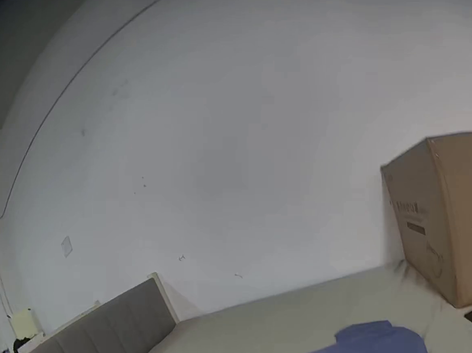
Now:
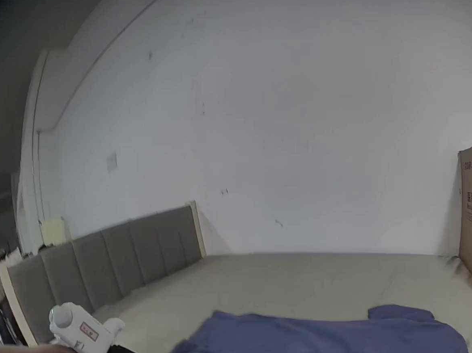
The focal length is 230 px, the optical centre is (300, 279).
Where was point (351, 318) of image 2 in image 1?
[323, 345]
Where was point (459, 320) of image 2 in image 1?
[413, 318]
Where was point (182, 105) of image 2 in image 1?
[123, 182]
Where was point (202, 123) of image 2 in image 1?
[145, 197]
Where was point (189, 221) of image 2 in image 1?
[155, 292]
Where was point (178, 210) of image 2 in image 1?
[143, 284]
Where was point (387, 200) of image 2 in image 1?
[328, 230]
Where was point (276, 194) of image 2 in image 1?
[229, 250]
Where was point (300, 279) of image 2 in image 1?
[271, 324]
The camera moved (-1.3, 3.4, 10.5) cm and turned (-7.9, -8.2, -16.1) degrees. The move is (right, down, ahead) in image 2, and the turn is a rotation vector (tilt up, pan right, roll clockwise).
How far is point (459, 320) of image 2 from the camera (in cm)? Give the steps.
In image 1: (413, 318)
Lens distortion: too large to triangulate
Estimated depth ≈ 49.6 cm
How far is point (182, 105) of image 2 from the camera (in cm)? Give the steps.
In image 1: (123, 182)
Lens distortion: too large to triangulate
Estimated depth ≈ 111.4 cm
